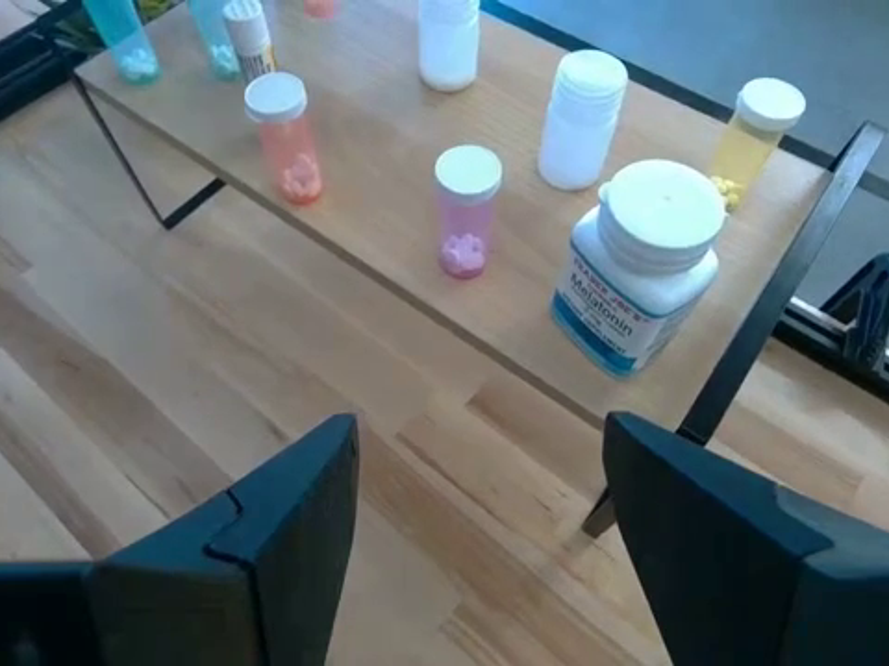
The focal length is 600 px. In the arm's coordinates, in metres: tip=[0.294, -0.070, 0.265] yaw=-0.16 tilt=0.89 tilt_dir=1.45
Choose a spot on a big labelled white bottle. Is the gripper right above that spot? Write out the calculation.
Big labelled white bottle: pixel (641, 263)
Spot straight below the gripper: (477, 611)
Error right in the image ≈ 0.056 m
Error up in the image ≈ 0.083 m
Image right, in the arm's axes = (cos(yaw), sin(yaw)) = (cos(-0.16), sin(-0.16)) = (0.987, -0.159)
Image up, in the arm's axes = (-sin(yaw), cos(yaw)) = (0.159, 0.987)
Move = error right × image right + error up × image up = 0.056 × (0.987, -0.159) + 0.083 × (0.159, 0.987) = (0.068, 0.073) m
New position = tip + move = (0.294, -0.070) + (0.068, 0.073) = (0.362, 0.003) m
Length of the move = √(0.068² + 0.073²) = 0.100 m
Lined up (within 0.02 m)? 0.100 ≥ 0.02, so no
